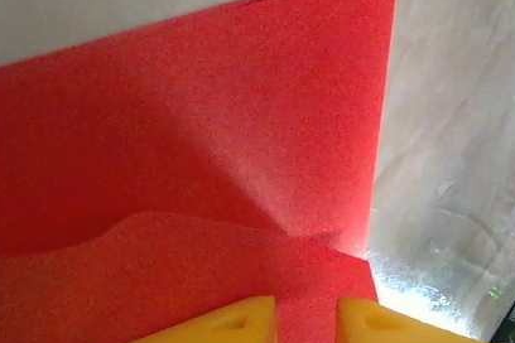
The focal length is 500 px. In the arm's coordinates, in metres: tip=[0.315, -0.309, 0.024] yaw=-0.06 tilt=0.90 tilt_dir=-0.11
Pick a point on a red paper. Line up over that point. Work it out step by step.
Red paper: at (231, 111)
Going straight down, the gripper lands at: (290, 311)
Offset right in the picture ~ -0.009 m
Offset up in the picture ~ 0.045 m
Picture right, in the arm's axes = (cos(yaw), sin(yaw)) = (cos(-0.06), sin(-0.06)) = (0.998, -0.060)
Picture up, in the arm's axes = (-sin(yaw), cos(yaw)) = (0.060, 0.998)
Move = offset right * picture right + offset up * picture up = -0.009 * (0.998, -0.060) + 0.045 * (0.060, 0.998) = (-0.006, 0.045) m
New position = tip + move = (0.315, -0.309) + (-0.006, 0.045) = (0.309, -0.264) m
Distance to move = sqrt((-0.006)**2 + 0.045**2) = 0.045 m
Lined up before the move (within 0.02 m)? 0.045 >= 0.02, so no
